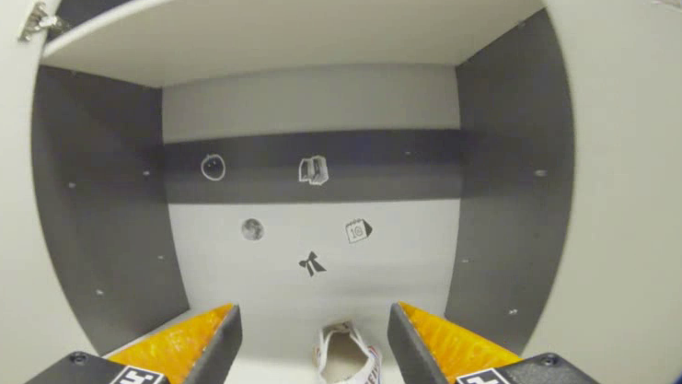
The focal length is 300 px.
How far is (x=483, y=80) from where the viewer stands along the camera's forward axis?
12.48 inches

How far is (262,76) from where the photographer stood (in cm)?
42.6

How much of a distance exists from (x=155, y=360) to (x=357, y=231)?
1.285 ft

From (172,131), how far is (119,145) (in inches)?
4.84

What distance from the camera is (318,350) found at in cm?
28.8

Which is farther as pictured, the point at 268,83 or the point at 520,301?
the point at 268,83

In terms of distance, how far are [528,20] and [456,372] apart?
0.30 metres

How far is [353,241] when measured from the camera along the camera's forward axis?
0.46 m

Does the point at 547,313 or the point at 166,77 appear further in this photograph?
the point at 166,77

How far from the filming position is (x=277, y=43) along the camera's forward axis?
312 millimetres

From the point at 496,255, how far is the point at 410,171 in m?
0.19

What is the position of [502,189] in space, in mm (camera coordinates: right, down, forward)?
(184, -4, 300)

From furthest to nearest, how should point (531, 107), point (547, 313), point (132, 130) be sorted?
1. point (132, 130)
2. point (531, 107)
3. point (547, 313)

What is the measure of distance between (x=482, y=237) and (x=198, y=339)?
1.153 ft

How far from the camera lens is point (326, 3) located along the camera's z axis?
0.707 feet

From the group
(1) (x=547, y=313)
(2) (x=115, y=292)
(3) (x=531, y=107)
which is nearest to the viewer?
(1) (x=547, y=313)

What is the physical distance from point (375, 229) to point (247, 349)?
290 mm

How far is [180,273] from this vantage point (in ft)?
1.59

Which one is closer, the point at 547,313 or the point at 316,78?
the point at 547,313

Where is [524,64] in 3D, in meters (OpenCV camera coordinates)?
(0.178, -0.136, 0.216)

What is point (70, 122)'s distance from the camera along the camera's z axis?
227 mm

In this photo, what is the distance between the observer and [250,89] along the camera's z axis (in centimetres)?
43.0

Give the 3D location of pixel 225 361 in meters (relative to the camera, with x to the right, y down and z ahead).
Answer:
(-0.052, 0.090, 0.109)
